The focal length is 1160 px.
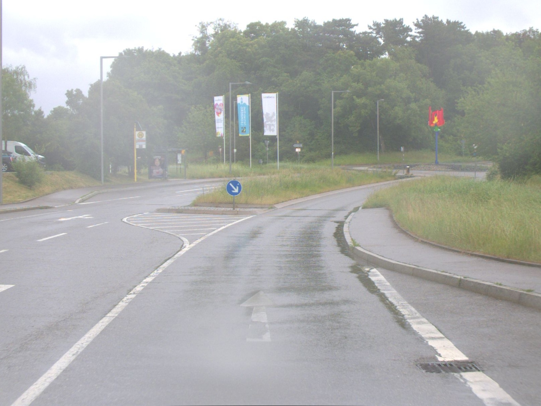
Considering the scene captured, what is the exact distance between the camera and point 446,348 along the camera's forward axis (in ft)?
35.3

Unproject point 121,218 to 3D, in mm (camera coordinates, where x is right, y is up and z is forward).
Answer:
(-4662, -473, 36120)

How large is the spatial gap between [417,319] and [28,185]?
142 feet

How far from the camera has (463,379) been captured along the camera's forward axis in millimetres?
9343

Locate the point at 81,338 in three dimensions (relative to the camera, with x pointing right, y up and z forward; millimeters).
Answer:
(-1795, -1283, 11017)

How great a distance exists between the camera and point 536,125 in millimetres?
51941

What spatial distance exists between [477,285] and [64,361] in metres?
7.42

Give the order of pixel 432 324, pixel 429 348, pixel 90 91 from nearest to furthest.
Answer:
pixel 429 348 < pixel 432 324 < pixel 90 91

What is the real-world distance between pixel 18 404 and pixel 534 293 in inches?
314

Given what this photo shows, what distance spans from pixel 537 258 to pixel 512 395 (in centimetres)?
971

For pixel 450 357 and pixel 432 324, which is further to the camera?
pixel 432 324

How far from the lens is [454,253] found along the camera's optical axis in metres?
20.8

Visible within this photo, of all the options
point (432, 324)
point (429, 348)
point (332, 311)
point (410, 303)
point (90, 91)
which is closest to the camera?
point (429, 348)

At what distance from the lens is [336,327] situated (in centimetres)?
1200

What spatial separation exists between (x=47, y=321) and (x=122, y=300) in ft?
6.78

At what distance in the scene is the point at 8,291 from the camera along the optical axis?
1510cm

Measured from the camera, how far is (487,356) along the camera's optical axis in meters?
10.2

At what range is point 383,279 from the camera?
17837 mm

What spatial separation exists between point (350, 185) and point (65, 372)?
68063 mm

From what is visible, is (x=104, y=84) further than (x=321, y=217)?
Yes

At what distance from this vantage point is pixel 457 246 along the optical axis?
21.9 m

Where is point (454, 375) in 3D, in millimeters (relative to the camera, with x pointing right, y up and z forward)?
(1497, -1395, 9465)

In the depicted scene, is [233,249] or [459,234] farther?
[233,249]
